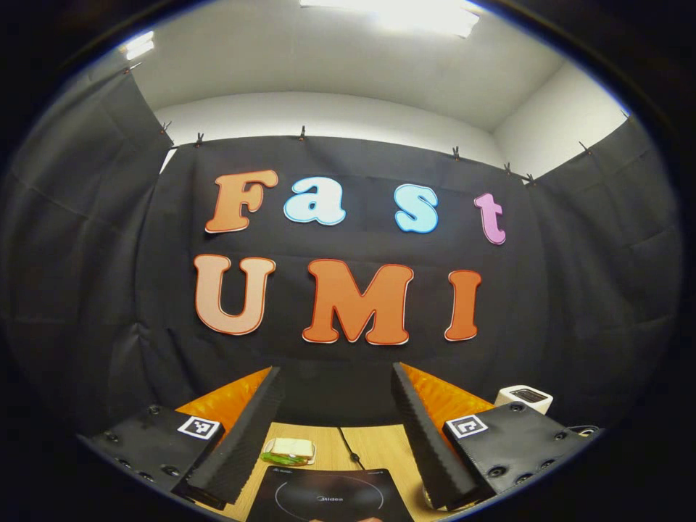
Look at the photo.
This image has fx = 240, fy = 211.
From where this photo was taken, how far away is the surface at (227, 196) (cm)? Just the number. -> 84.6
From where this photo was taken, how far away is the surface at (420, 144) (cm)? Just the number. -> 216.1
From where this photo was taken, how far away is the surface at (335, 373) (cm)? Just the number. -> 69.8
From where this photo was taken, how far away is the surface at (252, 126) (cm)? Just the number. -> 205.2
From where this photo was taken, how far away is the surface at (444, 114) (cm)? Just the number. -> 230.4
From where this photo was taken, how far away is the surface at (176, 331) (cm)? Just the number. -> 66.5
